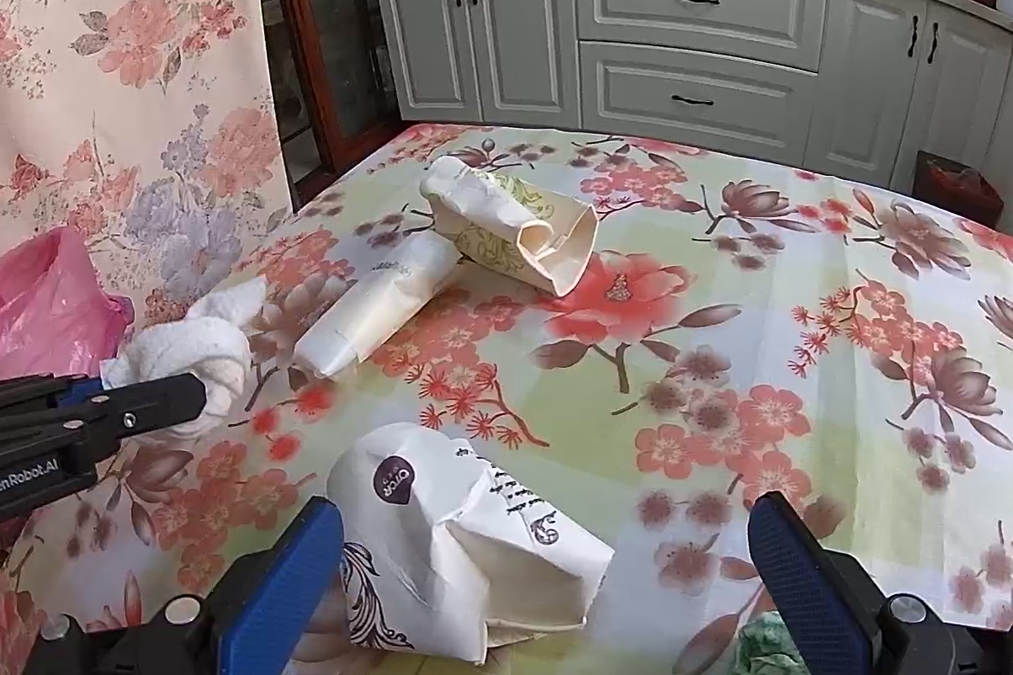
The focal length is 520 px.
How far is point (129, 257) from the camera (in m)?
0.443
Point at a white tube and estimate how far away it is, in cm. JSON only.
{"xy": [375, 310], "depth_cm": 22.3}
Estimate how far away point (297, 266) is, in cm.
30.2
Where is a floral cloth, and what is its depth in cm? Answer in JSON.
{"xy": [880, 378], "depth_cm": 20.6}
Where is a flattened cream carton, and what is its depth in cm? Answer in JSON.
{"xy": [518, 226], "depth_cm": 22.2}
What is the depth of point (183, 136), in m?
0.472
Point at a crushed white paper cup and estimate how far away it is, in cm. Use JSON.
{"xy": [451, 546], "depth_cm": 12.6}
